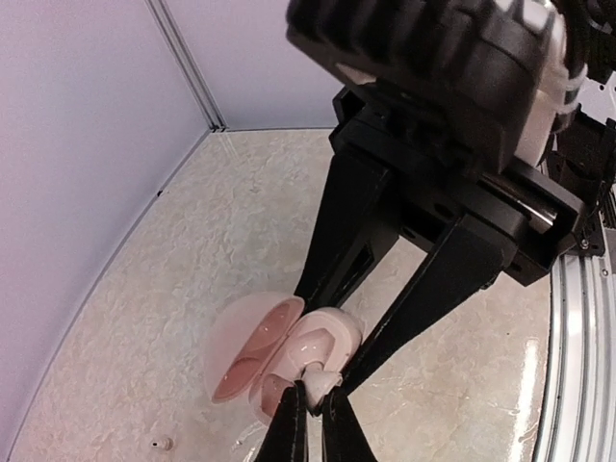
Q1. How far from the camera would you say the pale pink earbud seen at (327, 376) is?
A1. 92 millimetres.

Q2. Is the pink charging case seen at (318, 339) out past 200 millimetres from the camera?
A2. No.

Q3. Order the spot at pixel (134, 354) and the spot at pixel (400, 183) by distance to the camera: which is closest?
A3. The spot at pixel (400, 183).

Q4. Find out if the spot at pixel (312, 312) is farther than 69 millimetres from the camera
A4. Yes.

Q5. depth of the spot at pixel (79, 309)
A5. 532 millimetres.

Q6. For this image, is the spot at pixel (194, 112) less than 1000 millimetres away from the camera?
A6. Yes.

Q7. Of the spot at pixel (194, 168) and the spot at pixel (206, 448), which one is farther from the camera?
A7. The spot at pixel (194, 168).

